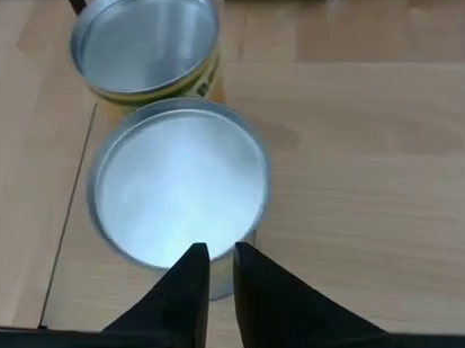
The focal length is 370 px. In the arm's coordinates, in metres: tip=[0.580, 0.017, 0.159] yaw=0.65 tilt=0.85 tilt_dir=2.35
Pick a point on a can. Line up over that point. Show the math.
Can: pixel (177, 189)
Where the gripper would land: (233, 327)
Gap right in the picture ≈ -0.013 m
Gap up in the picture ≈ 0.026 m
Picture right, in the arm's axes = (cos(yaw), sin(yaw)) = (cos(0.65), sin(0.65)) = (0.796, 0.605)
Picture up, in the arm's axes = (-sin(yaw), cos(yaw)) = (-0.605, 0.796)
Move = gap right * picture right + gap up * picture up = -0.013 * (0.796, 0.605) + 0.026 * (-0.605, 0.796) = (-0.026, 0.013) m
New position = tip + move = (0.580, 0.017) + (-0.026, 0.013) = (0.554, 0.030) m
Length of the move = sqrt((-0.026)^2 + 0.013^2) = 0.029 m
Lined up to begin with (within 0.02 m)? 0.029 >= 0.02, so no
